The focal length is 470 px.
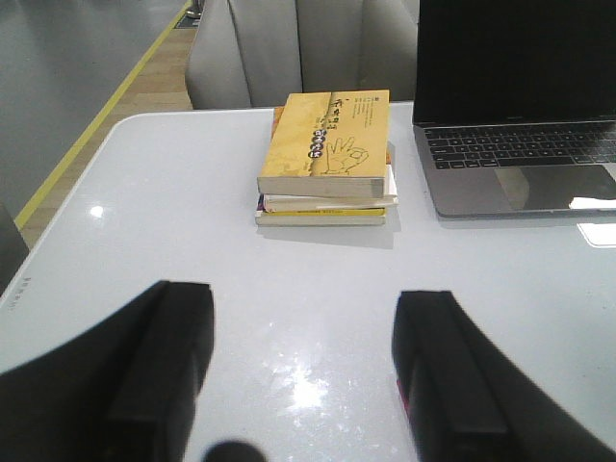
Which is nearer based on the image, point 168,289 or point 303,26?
point 168,289

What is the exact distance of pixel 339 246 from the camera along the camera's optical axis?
530 mm

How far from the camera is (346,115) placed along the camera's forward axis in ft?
2.043

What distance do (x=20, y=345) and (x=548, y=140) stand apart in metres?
0.674

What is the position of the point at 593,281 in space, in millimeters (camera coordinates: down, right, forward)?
(71, 281, 471)

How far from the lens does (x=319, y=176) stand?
0.523m

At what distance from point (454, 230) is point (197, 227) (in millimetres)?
301

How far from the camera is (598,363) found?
0.404 m

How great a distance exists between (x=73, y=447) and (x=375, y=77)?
992 millimetres

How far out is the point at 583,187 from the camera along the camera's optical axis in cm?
57.0

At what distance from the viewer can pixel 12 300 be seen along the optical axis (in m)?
0.496

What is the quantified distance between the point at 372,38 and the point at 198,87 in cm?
36.1

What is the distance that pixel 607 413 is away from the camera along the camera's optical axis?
0.370 meters

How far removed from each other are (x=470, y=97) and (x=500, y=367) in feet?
2.162

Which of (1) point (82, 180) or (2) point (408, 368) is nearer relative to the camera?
(2) point (408, 368)

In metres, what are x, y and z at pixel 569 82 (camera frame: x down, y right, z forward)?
(-0.178, 0.365, 0.668)

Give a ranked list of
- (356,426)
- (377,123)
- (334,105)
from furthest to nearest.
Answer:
(334,105) → (377,123) → (356,426)

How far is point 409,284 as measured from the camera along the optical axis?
0.482m

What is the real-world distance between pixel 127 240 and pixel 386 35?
25.68 inches

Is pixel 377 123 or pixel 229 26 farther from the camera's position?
pixel 229 26

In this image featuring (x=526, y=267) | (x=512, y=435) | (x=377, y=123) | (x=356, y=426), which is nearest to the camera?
(x=512, y=435)

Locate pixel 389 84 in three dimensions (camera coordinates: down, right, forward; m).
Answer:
(-0.259, 0.166, 0.976)

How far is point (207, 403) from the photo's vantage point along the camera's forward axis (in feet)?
1.301
